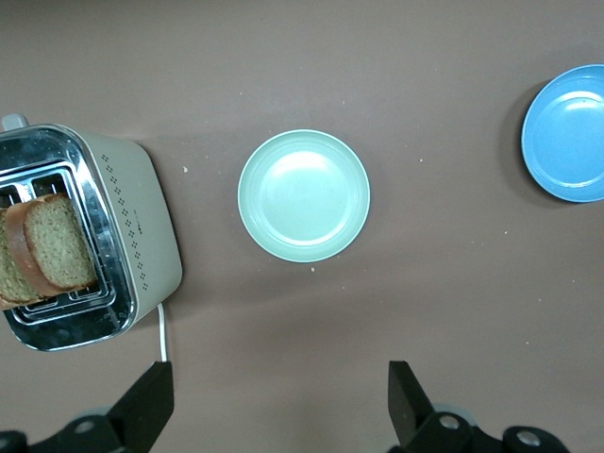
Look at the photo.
Prompt: do i go right to grab the toaster? Answer yes or no.
Response: No.

Prompt: Would the hand remain short of the mint-green plate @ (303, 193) following a 100 centimeters forward move along its axis? Answer yes or no.
Response: No.

Prompt: Does the TCP fall short of the toaster after 20 centimeters along its heading? Answer yes or no.
Response: Yes.

Prompt: by how far is the mint-green plate above or below the gripper axis in the wrist cam image
Round it.
Response: Up by 8 centimeters.

